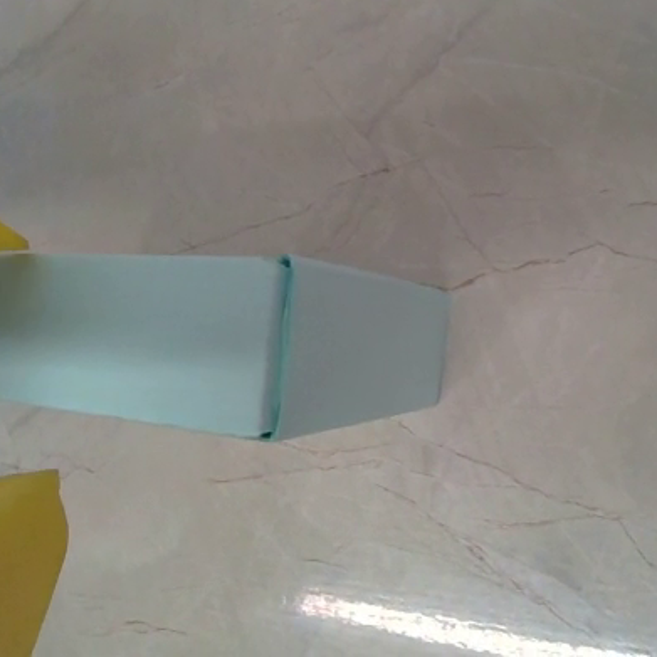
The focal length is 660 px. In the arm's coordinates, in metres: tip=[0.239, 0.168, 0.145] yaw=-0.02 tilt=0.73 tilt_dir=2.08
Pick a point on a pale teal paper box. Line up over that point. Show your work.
Pale teal paper box: at (247, 346)
Spot straight below the gripper: (562, 422)
Gap right in the image ≈ -0.048 m
Gap up in the image ≈ 0.023 m
Image right, in the arm's axes = (cos(yaw), sin(yaw)) = (cos(-0.02), sin(-0.02)) = (1.000, -0.020)
Image up, in the arm's axes = (-sin(yaw), cos(yaw)) = (0.020, 1.000)
Move = gap right * image right + gap up * image up = -0.048 * (1.000, -0.020) + 0.023 * (0.020, 1.000) = (-0.048, 0.024) m
Goal = tip + move = (0.239, 0.168) + (-0.048, 0.024) = (0.191, 0.192) m
Length of the move = sqrt((-0.048)^2 + 0.024^2) = 0.054 m
Lined up before the move (within 0.02 m)? 0.054 >= 0.02, so no
